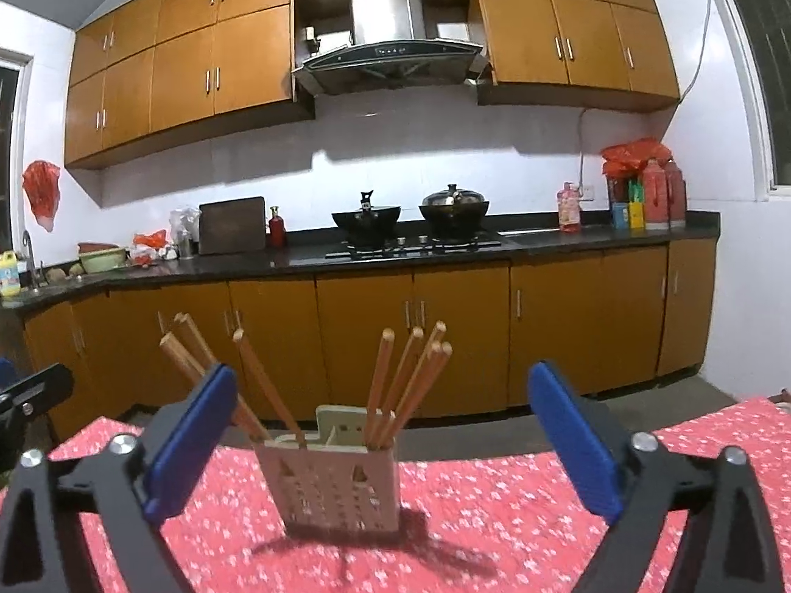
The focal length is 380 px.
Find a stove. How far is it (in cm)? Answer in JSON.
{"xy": [400, 248], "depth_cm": 154.8}
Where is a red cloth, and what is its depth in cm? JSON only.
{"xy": [508, 539], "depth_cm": 29.3}
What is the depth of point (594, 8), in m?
1.35
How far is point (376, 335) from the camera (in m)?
1.45
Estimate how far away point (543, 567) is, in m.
0.24
